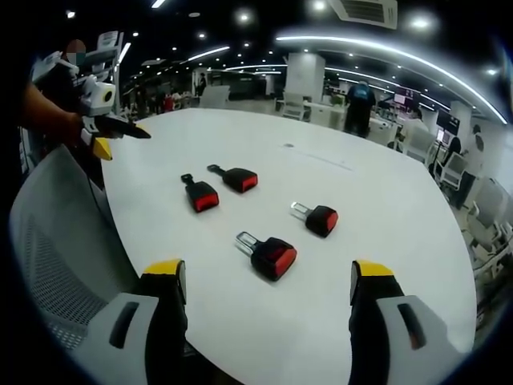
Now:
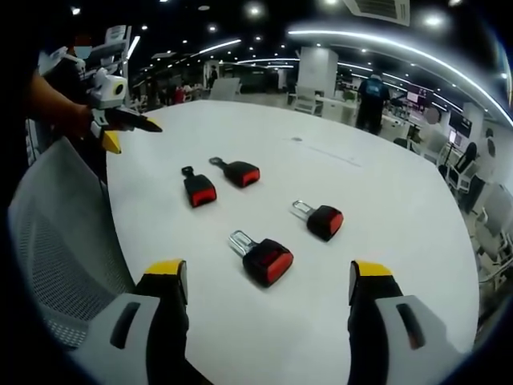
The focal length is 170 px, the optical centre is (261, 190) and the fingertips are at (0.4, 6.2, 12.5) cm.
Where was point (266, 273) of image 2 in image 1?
[274, 267]
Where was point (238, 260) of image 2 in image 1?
[246, 258]
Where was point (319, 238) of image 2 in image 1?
[317, 235]
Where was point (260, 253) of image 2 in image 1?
[267, 250]
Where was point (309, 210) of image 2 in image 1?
[307, 211]
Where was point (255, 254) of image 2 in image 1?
[262, 251]
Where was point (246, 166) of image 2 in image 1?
[244, 172]
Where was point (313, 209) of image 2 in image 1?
[310, 210]
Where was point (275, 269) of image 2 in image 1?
[281, 263]
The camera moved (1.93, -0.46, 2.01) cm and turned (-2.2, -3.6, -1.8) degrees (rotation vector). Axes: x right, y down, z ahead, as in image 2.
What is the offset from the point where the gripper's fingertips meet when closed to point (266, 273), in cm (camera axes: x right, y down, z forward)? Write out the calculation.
Match in image 1: (274, 267)
Lens distortion: small
Corrected for the turn = (274, 267) rotated by (2.2, 3.6, 1.8) degrees = (282, 260)
Parallax in x = 282 - 266 = 16 px
Pixels from centre = 282 - 261 = 21 px
Depth = (focal length · move right - pixels from centre · move ahead) / parallax = (170 · 1.93 - 21 · 2.01) / 16 = (328.1 - 42.21) / 16 = 285.89 / 16 = 17.9 cm
Right of the camera ≈ 0.6 cm
Down from the camera ≈ 9.4 cm
Offset = (right, down, depth) - fingertips = (0.6, 9.4, 17.9) - (0.4, 6.2, 12.5) = (0.2, 3.2, 5.4) cm
Between the fingers? no
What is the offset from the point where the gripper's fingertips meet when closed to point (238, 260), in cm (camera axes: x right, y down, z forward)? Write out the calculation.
Match in image 1: (246, 258)
Lens distortion: small
Corrected for the turn = (246, 258) rotated by (2.2, 3.6, 1.8) degrees = (255, 250)
Parallax in x = 255 - 238 = 17 px
Pixels from centre = 255 - 261 = -6 px
Depth = (focal length · move right - pixels from centre · move ahead) / parallax = (170 · 1.93 - (-6) · 2.01) / 17 = (328.1 - (-12.06)) / 17 = 340.16 / 17 = 20.0 cm
Right of the camera ≈ -2.9 cm
Down from the camera ≈ 8.7 cm
Offset = (right, down, depth) - fingertips = (-2.9, 8.7, 20.0) - (0.4, 6.2, 12.5) = (-3.3, 2.5, 7.5) cm
Between the fingers? no
